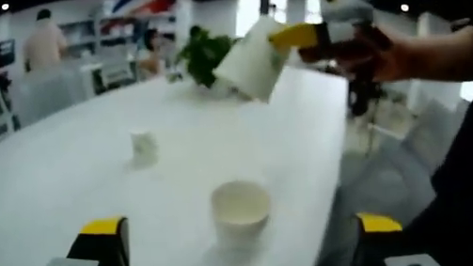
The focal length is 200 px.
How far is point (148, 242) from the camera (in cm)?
26.1
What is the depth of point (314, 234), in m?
0.288
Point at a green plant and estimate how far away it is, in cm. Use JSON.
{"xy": [202, 53], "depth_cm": 75.4}
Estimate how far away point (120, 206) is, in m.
0.318
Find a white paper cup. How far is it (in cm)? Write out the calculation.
Location: (240, 202)
Edge pixels: (212, 213), (268, 213)
Size in the image = 268 - 212 = 56 px
True size ~ 6.2 cm
Depth = focal length * true size / size in the image = 200 * 6.2 / 56 = 22.1 cm
